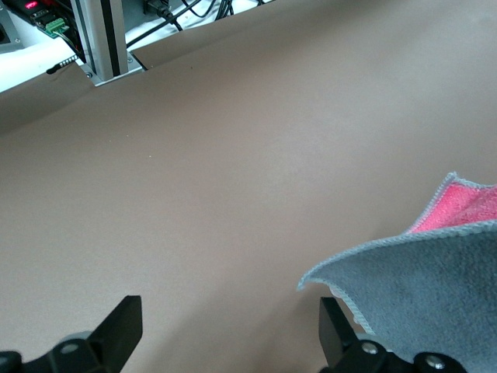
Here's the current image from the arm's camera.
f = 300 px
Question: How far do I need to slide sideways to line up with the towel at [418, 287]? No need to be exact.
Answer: 11cm to the right

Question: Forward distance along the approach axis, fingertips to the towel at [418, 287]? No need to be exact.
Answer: 1cm

